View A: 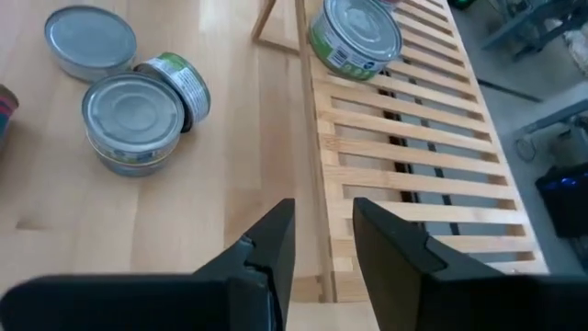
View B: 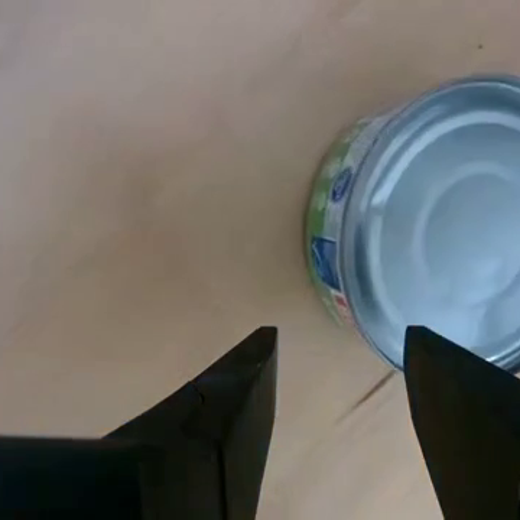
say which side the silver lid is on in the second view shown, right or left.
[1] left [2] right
2
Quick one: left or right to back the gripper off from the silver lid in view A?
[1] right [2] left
1
